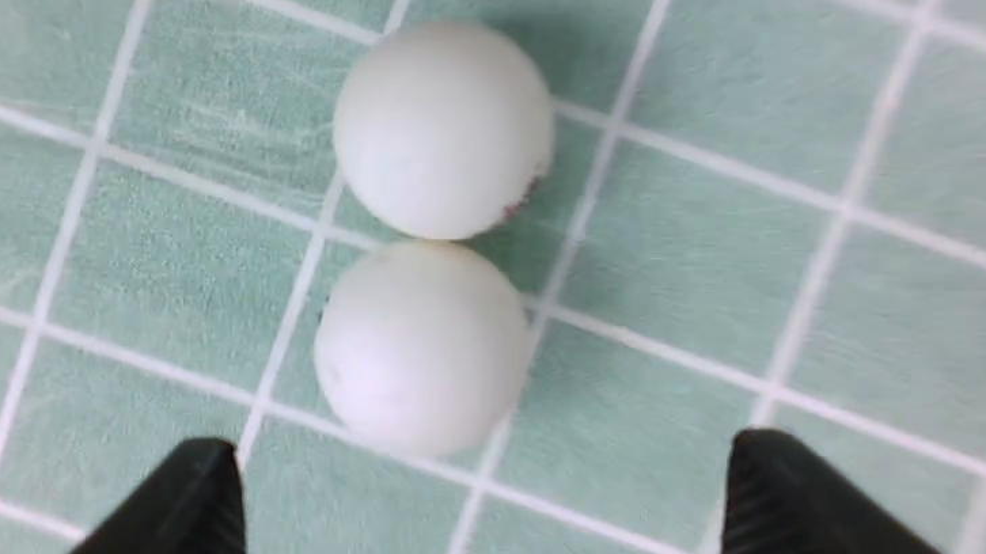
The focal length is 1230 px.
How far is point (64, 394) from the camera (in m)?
0.263
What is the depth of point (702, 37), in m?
0.250
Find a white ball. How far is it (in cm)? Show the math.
Position in the image: (444, 118)
Edges: (366, 207), (521, 51)
Size in the image = √((521 − 366)² + (207 − 51)²) = 220 px
Physical size ≈ 4.0 cm
Distance = focal length × physical size / size in the image = 1230 × 4.0 / 220 = 22.4 cm
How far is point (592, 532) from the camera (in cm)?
26.3
